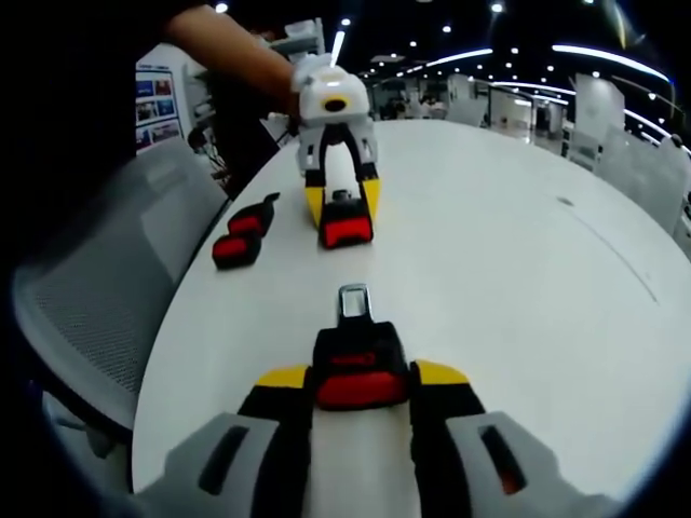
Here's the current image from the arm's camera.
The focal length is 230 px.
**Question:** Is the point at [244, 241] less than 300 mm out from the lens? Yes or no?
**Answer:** yes

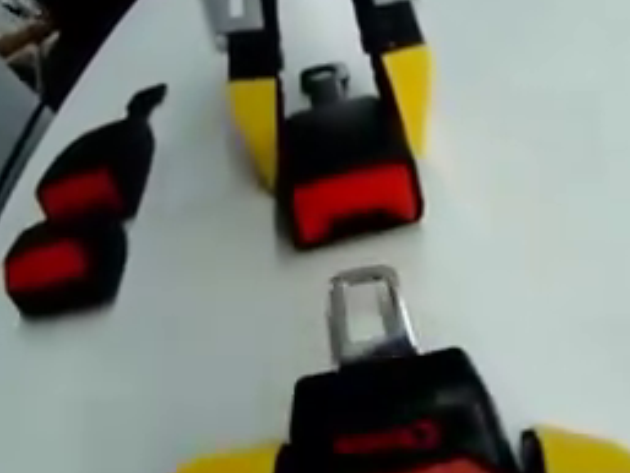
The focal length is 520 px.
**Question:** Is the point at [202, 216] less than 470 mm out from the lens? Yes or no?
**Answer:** yes

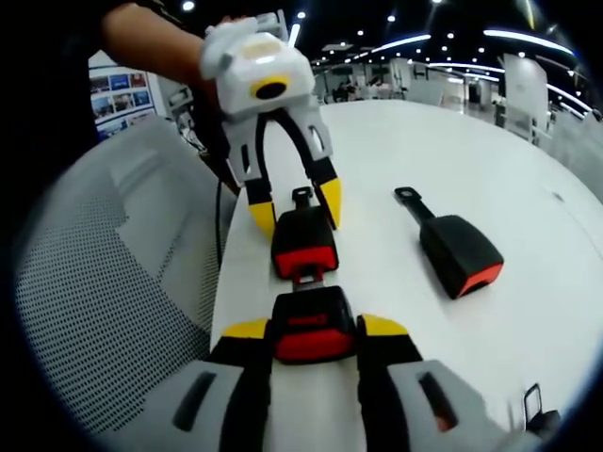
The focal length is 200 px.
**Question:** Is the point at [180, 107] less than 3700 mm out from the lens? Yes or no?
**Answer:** yes

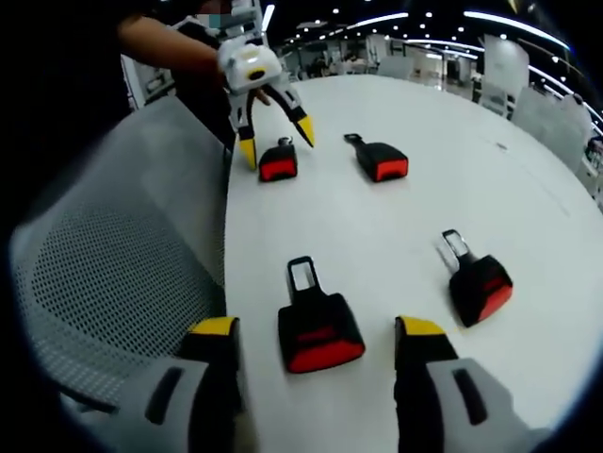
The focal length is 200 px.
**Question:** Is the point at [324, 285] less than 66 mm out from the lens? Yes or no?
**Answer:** no

